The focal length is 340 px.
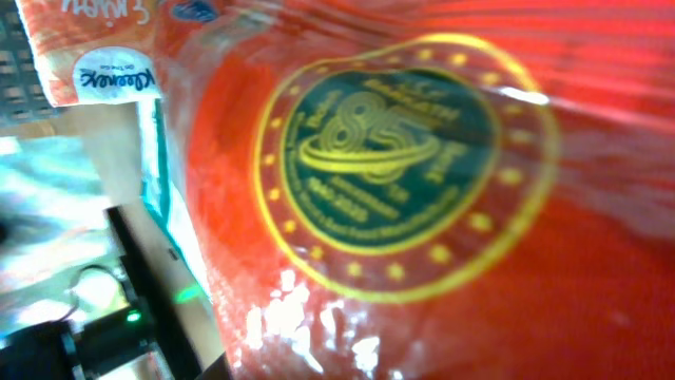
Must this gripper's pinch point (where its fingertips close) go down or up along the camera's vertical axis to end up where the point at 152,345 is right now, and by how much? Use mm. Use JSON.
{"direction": "down", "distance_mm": 150}

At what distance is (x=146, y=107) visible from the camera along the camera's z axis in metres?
0.223

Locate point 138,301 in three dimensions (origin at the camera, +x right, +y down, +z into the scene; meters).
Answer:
(-0.244, 0.141, 0.424)

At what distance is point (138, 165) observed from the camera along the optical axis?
347 mm

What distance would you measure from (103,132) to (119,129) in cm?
11.9

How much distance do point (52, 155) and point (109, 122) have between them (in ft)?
1.661

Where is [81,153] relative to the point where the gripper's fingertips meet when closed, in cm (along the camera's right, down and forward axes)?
(-60.5, -11.8, 71.7)

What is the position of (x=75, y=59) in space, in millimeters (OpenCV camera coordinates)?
(-109, -54, 143)

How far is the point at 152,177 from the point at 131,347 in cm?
25.9

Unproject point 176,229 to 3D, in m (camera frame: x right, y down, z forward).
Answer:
(-0.108, 0.028, 0.234)

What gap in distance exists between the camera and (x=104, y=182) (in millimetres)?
583

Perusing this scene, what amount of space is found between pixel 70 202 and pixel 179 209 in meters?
0.854

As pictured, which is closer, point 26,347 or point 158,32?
point 158,32

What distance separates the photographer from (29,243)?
827mm

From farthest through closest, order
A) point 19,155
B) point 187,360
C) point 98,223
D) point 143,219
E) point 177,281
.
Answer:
1. point 98,223
2. point 19,155
3. point 143,219
4. point 187,360
5. point 177,281

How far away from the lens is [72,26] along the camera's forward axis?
5.41 inches

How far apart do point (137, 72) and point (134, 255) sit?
0.391 metres

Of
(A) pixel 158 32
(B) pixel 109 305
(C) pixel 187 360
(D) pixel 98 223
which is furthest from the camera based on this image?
(D) pixel 98 223

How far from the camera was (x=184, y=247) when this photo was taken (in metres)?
0.233

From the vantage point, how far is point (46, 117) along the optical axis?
41.8 cm

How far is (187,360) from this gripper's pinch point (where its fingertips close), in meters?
0.360

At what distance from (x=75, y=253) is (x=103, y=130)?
66.8cm

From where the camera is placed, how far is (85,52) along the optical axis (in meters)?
0.143

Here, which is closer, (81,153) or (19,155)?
(19,155)

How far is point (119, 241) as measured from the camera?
0.488m

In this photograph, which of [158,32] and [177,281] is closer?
[158,32]
